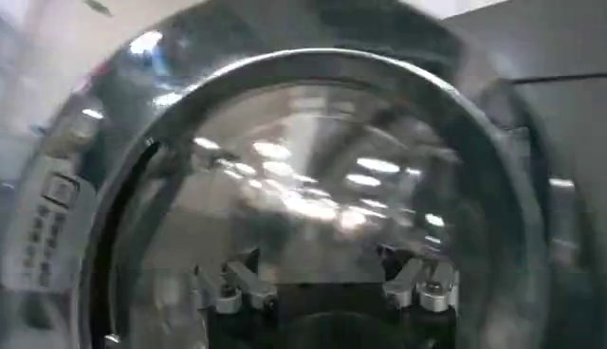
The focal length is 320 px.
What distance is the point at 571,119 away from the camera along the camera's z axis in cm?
39.1

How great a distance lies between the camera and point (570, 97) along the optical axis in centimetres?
39.7

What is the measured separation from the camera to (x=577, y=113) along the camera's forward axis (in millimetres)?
389

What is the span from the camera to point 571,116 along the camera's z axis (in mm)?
392

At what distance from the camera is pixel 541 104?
16.36 inches

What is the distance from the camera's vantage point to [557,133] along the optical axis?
1.301 ft
